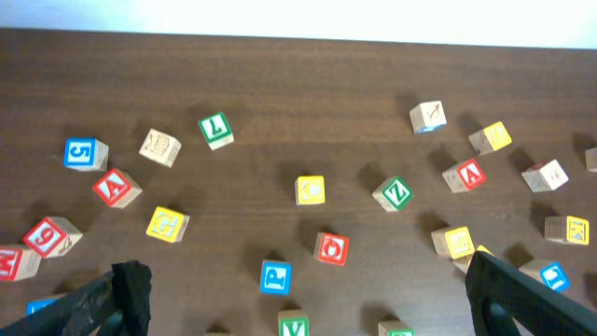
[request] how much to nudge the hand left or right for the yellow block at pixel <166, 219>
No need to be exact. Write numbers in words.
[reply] left: one hundred forty-three millimetres
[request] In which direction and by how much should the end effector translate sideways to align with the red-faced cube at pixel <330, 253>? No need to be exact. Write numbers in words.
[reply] right: thirty-five millimetres
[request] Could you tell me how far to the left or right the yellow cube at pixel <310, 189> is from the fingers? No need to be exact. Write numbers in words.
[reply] right: twelve millimetres
